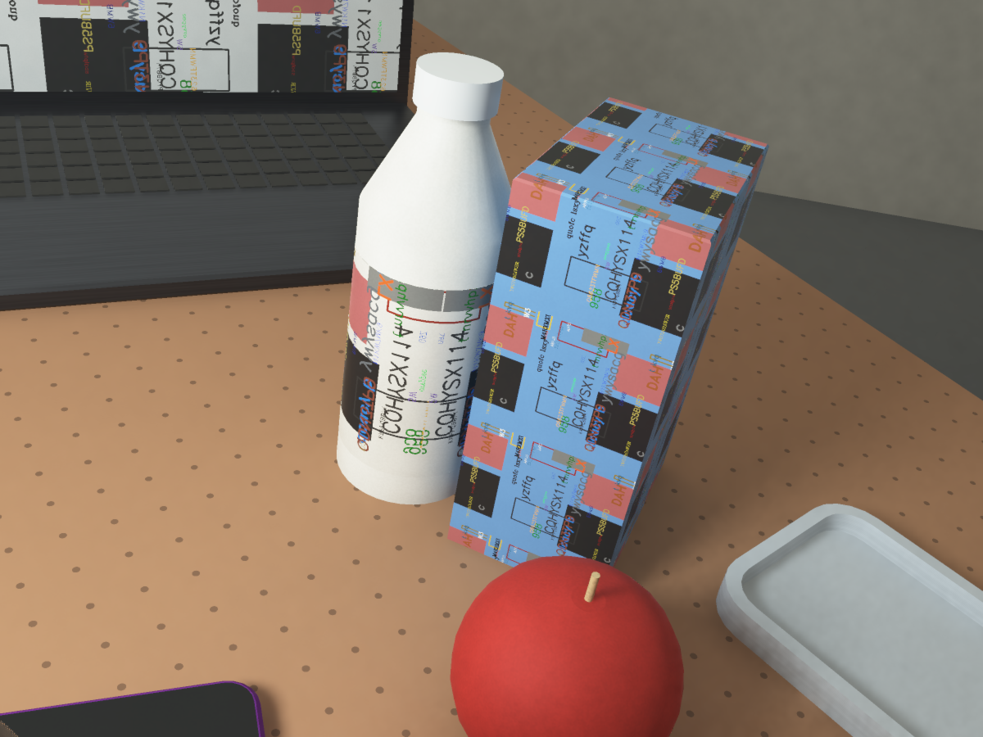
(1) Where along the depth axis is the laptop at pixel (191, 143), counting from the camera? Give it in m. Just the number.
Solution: 0.636
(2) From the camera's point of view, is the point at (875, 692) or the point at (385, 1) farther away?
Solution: point at (385, 1)
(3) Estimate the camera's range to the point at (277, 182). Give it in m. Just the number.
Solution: 0.610
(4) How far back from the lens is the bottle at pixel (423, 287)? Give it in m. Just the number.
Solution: 0.355
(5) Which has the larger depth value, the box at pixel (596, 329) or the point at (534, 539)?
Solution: point at (534, 539)
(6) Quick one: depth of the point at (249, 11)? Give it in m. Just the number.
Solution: 0.677
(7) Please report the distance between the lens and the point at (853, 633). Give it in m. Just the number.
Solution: 0.389
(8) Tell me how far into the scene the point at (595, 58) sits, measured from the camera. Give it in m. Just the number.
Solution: 2.615
